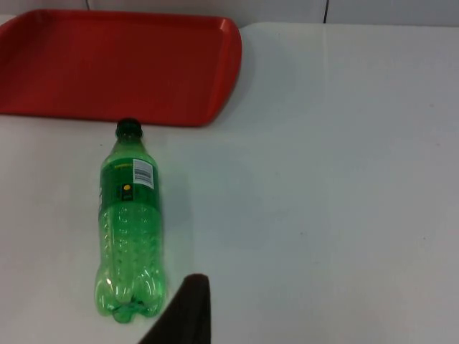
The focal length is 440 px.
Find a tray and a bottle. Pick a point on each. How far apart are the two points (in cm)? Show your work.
Tray: at (115, 64), depth ≈ 66.2 cm
Bottle: at (129, 223), depth ≈ 40.9 cm
Offset across the image ≈ 23.0 cm
Depth offset = 66.2 − 40.9 = 25.3 cm
Distance = √(offset across the image² + depth offset²) = √(23.0² + 25.3²) = 34.2 cm
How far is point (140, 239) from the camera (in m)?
0.406
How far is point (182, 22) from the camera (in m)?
0.725
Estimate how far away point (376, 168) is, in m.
0.522
